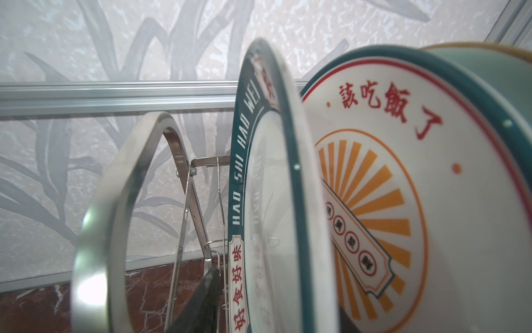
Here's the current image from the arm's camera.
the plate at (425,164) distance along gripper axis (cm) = 0.7
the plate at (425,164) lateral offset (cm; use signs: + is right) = 6.7
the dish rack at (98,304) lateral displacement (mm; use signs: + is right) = -58
